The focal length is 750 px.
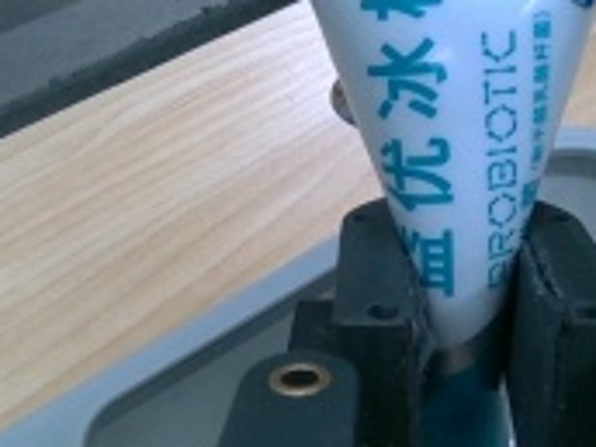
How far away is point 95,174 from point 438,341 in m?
0.24

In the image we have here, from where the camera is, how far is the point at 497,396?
93 millimetres

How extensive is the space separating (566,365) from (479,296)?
1.5 cm

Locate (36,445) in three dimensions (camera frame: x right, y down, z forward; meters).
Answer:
(-0.037, 0.032, 0.113)

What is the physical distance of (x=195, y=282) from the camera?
0.891 ft

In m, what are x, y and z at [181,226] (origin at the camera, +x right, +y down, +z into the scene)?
(-0.043, 0.001, 0.289)

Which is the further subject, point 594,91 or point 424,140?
point 594,91

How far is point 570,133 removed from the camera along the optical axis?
0.14 m

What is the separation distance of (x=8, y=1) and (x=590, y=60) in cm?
143.7

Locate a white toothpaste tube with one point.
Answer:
[448,12]

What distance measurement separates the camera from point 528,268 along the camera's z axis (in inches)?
3.36

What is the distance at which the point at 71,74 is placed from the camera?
1.36 m

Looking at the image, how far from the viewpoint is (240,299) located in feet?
0.41

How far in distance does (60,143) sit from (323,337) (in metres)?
0.27

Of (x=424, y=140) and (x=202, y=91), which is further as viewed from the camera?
(x=202, y=91)

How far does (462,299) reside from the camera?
88 mm

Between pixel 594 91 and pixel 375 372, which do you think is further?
pixel 594 91

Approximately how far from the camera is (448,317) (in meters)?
0.09
